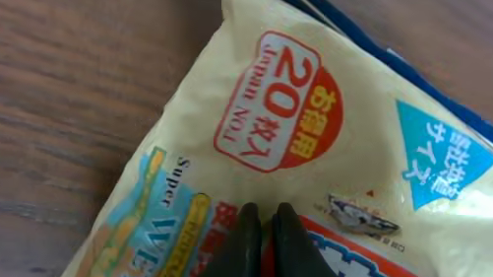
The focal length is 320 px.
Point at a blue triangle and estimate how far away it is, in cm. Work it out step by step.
Pixel: (450, 159)
Edge pixels: (412, 193), (449, 125)
Span in the image = √((449 - 412)² + (193 - 125)²) = 77 px
True span ≈ 2.5 cm
Depth = focal length × true span / span in the image = 320 × 2.5 / 77 = 10.4 cm
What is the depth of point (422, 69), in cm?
15.5
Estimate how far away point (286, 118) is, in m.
0.092
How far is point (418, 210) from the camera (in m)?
0.099
